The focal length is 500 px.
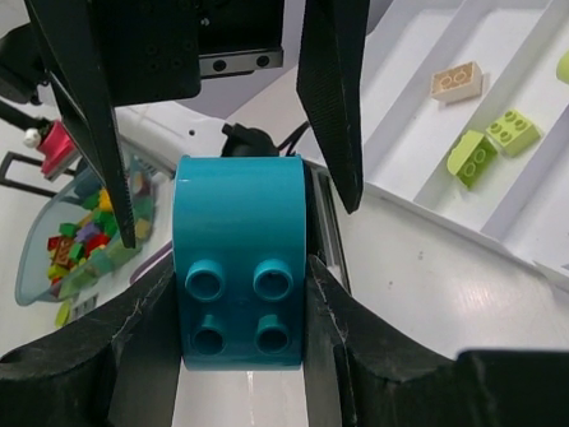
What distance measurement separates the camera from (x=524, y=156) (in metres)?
0.469

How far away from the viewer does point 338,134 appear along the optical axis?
182 millimetres

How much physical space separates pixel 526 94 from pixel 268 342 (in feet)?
1.541

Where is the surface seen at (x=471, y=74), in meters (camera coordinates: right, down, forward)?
(0.197, -0.147, 0.531)

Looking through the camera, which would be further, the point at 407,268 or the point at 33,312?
the point at 33,312

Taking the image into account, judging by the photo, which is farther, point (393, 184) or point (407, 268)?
point (393, 184)

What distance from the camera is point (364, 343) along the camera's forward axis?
81mm

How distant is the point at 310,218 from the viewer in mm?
620

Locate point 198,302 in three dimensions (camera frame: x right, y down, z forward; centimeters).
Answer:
(-2.1, 2.1, 12.0)

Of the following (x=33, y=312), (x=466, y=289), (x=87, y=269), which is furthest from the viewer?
(x=33, y=312)

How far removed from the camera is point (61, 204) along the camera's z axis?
3.553 ft

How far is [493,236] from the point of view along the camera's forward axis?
1.443 ft

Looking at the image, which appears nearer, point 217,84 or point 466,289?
point 466,289

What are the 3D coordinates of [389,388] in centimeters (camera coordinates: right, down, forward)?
(0.9, 1.5, 4.3)

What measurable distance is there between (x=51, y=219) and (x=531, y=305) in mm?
972

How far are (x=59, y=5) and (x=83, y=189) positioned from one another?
38.87 inches

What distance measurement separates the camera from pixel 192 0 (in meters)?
0.187

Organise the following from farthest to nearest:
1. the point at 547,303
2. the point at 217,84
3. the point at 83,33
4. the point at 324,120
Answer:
1. the point at 217,84
2. the point at 547,303
3. the point at 324,120
4. the point at 83,33

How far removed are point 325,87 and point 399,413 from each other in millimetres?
152

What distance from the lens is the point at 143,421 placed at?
0.298 feet

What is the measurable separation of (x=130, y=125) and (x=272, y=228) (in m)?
0.433

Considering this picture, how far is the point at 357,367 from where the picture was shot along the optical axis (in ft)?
0.221

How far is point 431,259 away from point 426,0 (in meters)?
0.364
